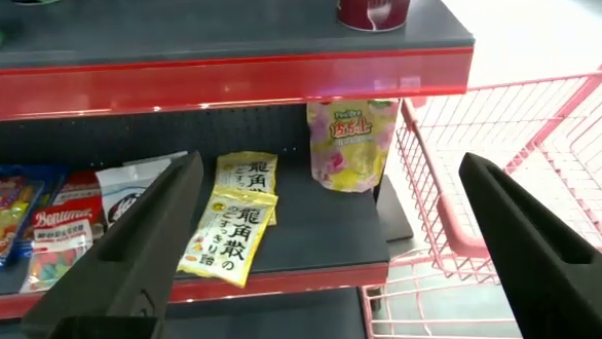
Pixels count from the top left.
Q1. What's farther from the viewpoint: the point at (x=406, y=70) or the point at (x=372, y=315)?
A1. the point at (x=372, y=315)

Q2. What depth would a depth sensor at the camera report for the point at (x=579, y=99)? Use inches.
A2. 24.1 in

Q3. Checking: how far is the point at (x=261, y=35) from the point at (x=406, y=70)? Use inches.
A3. 5.0 in

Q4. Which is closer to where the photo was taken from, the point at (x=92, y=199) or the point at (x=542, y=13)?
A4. the point at (x=92, y=199)

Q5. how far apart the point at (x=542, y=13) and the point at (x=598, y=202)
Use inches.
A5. 93.4 in

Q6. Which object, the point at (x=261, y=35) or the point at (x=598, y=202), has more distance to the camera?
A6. the point at (x=598, y=202)

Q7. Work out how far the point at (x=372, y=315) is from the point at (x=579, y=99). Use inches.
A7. 28.3 in

